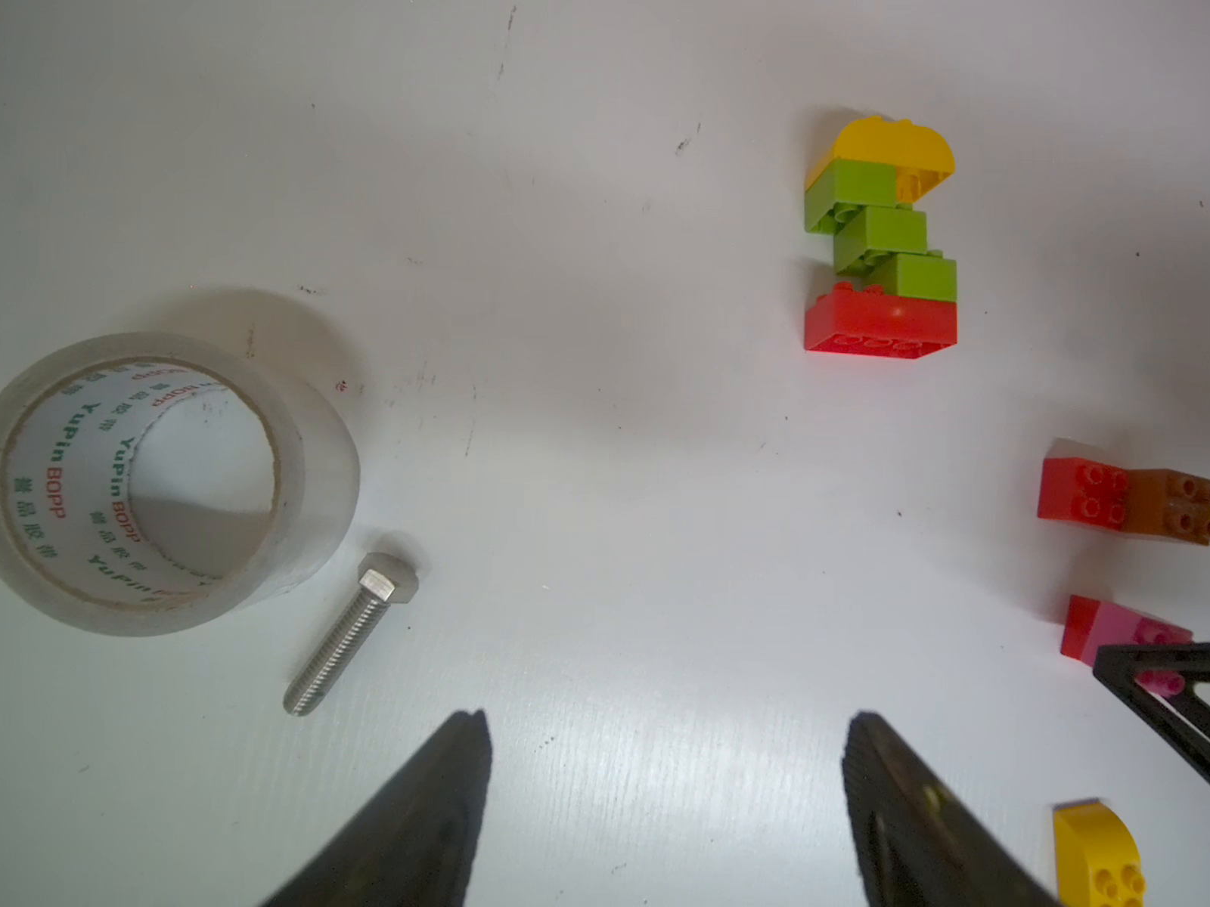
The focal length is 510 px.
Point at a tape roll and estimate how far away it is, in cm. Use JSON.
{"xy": [66, 546], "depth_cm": 17.4}
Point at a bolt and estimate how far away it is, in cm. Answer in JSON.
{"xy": [384, 577], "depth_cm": 20.1}
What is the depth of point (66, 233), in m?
0.206
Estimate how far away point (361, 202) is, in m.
0.227
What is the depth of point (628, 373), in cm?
24.4
